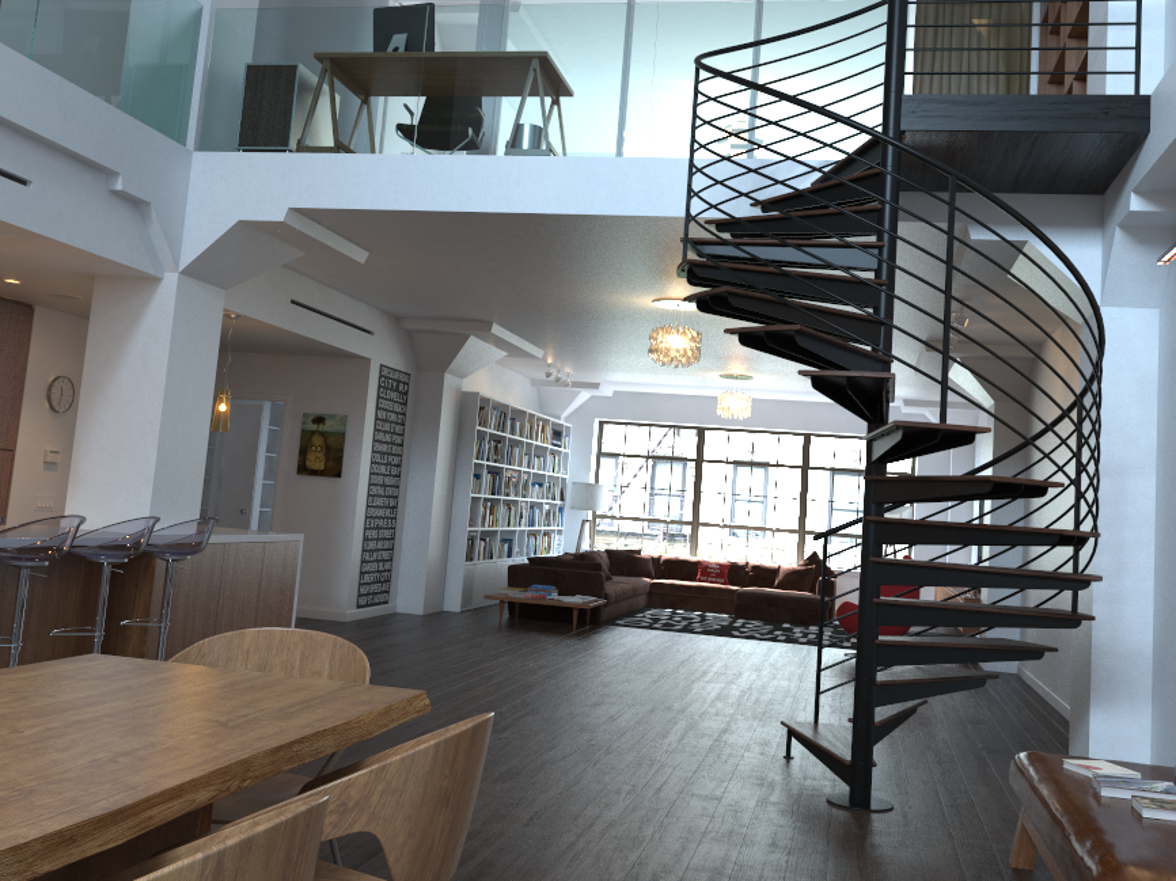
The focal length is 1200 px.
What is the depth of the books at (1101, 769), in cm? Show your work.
Edge pixels: (1064, 768), (1135, 770)
Physical span ≈ 24.8 cm
Span in pixels = √((1135 − 1064)² + (770 − 768)²) = 71 px
Distance from the camera = focal length × physical span / span in pixels = 1200 × 24.8 / 71 = 419.2 cm
